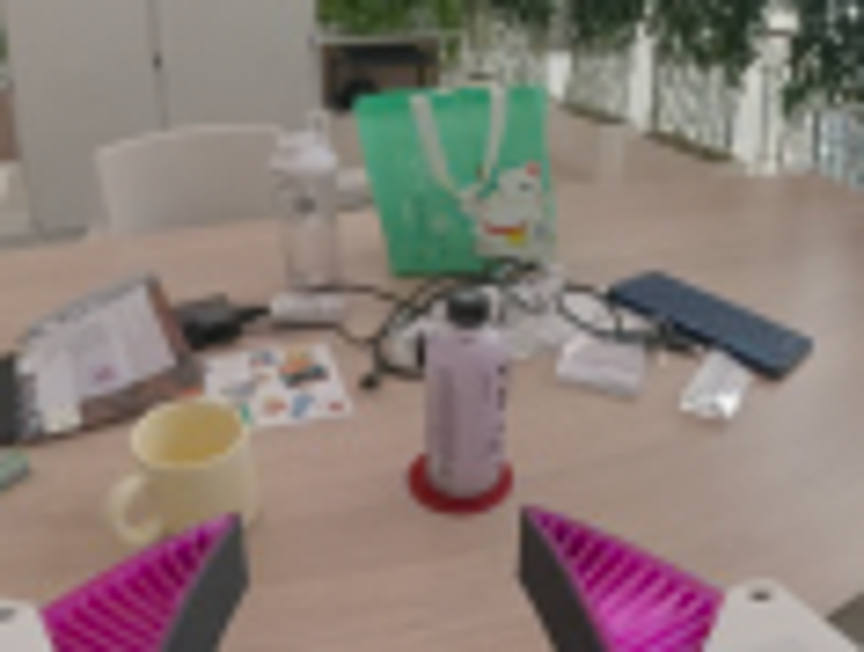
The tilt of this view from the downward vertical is 62 deg.
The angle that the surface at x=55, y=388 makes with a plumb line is 85 deg.
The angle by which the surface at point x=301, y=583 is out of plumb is 90 deg.
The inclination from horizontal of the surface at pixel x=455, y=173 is 90 deg.
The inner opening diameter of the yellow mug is 8.5 cm.
